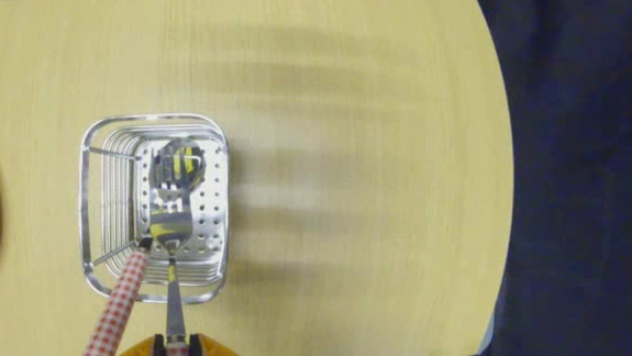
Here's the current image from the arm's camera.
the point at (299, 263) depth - 0.278m.
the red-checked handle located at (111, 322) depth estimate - 0.124m.
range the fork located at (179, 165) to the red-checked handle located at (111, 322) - 0.142m.
